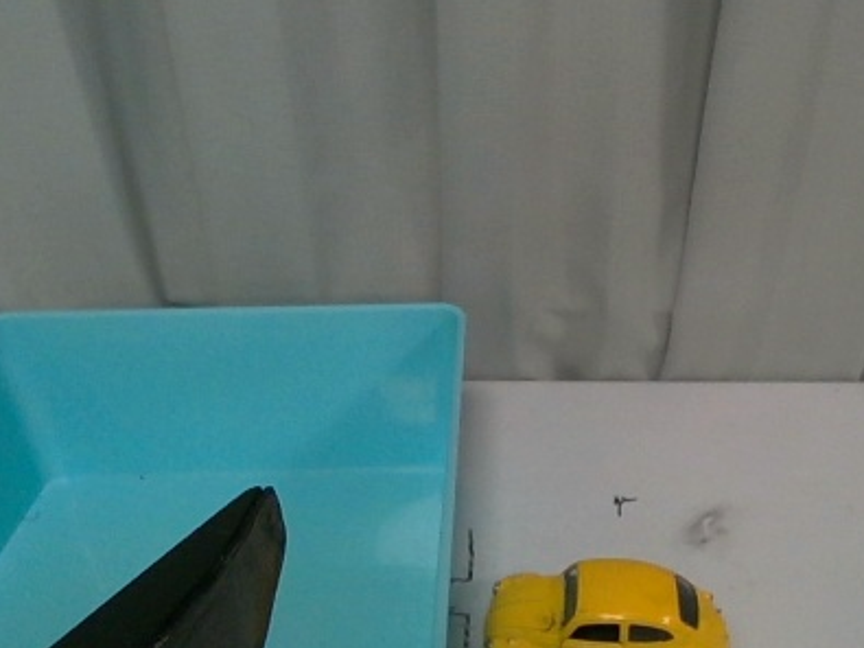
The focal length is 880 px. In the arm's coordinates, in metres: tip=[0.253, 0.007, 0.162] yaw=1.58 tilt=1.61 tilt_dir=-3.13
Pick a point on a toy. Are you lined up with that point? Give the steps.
Toy: pixel (609, 625)
Going straight down, the gripper lands: below the picture
Offset right in the picture ≈ 0.025 m
Offset up in the picture ≈ 0.179 m
Picture right, in the arm's axes = (cos(yaw), sin(yaw)) = (cos(1.58), sin(1.58)) = (-0.009, 1.000)
Picture up, in the arm's axes = (-sin(yaw), cos(yaw)) = (-1.000, -0.009)
Move = offset right · picture right + offset up · picture up = 0.025 · (-0.009, 1.000) + 0.179 · (-1.000, -0.009) = (-0.179, 0.023) m
Target = tip + move = (0.253, 0.007) + (-0.179, 0.023) = (0.074, 0.030) m
Distance to move = √((-0.179)² + 0.023²) = 0.180 m
Lined up (within 0.02 m)? 0.180 ≥ 0.02, so no
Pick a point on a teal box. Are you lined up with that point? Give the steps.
Teal box: pixel (127, 495)
Going straight down, the gripper lands: below the picture
Offset right in the picture ≈ -0.224 m
Offset up in the picture ≈ 0.286 m
Picture right, in the arm's axes = (cos(yaw), sin(yaw)) = (cos(1.58), sin(1.58)) = (-0.009, 1.000)
Picture up, in the arm's axes = (-sin(yaw), cos(yaw)) = (-1.000, -0.009)
Move = offset right · picture right + offset up · picture up = -0.224 · (-0.009, 1.000) + 0.286 · (-1.000, -0.009) = (-0.284, -0.227) m
Target = tip + move = (0.253, 0.007) + (-0.284, -0.227) = (-0.031, -0.220) m
Distance to move = √((-0.284)² + (-0.227)²) = 0.364 m
Lined up (within 0.02 m)? 0.364 ≥ 0.02, so no
